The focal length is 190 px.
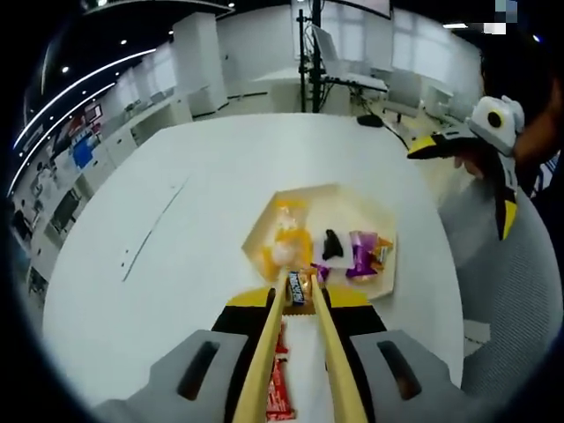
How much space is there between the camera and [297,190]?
12.12 inches

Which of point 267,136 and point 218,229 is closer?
point 218,229

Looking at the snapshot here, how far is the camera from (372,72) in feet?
10.164

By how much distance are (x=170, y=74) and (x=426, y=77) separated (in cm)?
599.9

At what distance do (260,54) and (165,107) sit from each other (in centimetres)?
260.9

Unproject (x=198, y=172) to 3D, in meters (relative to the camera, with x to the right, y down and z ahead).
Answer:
(-0.251, -0.095, 0.429)

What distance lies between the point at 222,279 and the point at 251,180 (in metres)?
0.221

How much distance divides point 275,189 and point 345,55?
4452 mm

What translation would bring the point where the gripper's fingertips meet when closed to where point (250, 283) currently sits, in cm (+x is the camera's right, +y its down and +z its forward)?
(-5.9, 5.0, 10.9)

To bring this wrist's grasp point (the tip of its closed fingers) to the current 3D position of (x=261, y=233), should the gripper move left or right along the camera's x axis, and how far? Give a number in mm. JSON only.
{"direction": "left", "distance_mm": 48}

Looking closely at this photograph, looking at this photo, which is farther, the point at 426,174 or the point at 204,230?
the point at 426,174

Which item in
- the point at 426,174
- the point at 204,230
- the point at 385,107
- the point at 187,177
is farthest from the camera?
the point at 385,107

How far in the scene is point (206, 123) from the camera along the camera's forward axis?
2.338 ft

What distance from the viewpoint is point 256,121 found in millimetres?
644

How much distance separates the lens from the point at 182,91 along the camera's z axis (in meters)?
3.049

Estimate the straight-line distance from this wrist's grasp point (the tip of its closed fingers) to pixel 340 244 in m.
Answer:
0.131

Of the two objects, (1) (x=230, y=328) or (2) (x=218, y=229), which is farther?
(2) (x=218, y=229)

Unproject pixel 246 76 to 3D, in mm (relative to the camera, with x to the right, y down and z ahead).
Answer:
(-1195, -3198, 3545)

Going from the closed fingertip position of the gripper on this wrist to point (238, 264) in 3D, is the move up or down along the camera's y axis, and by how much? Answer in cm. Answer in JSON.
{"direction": "down", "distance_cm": 3.1}

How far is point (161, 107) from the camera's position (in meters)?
1.879

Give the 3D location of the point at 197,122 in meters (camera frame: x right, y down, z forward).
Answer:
(-0.488, -0.432, 0.761)

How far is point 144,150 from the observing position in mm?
633

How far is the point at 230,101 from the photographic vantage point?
4.007 metres

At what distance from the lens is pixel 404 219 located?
29.0 cm

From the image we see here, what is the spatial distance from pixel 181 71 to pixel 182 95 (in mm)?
1554

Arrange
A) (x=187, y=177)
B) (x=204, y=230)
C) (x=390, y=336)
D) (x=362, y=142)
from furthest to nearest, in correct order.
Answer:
(x=362, y=142) > (x=187, y=177) > (x=204, y=230) > (x=390, y=336)

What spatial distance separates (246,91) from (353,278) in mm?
4893
